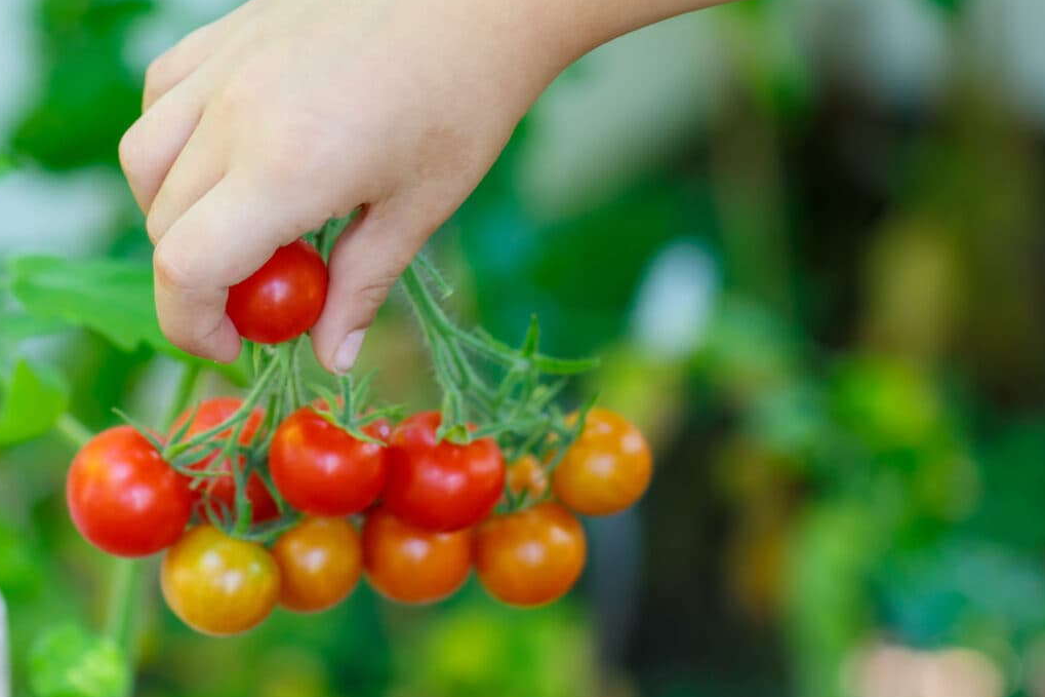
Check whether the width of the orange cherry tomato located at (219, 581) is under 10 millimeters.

No

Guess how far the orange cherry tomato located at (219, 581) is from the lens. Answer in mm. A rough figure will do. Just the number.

423

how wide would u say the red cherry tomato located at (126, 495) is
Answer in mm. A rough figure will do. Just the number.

26

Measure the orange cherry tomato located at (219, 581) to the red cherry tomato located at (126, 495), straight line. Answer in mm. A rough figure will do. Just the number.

25

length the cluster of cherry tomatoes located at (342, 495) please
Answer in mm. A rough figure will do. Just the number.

113

